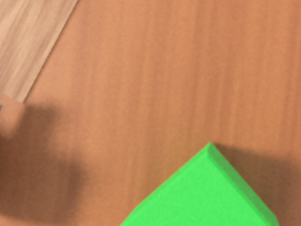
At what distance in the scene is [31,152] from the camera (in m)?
0.199

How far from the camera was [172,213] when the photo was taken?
15.5cm

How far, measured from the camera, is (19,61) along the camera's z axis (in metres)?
0.198

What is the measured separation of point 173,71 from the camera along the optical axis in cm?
19.1
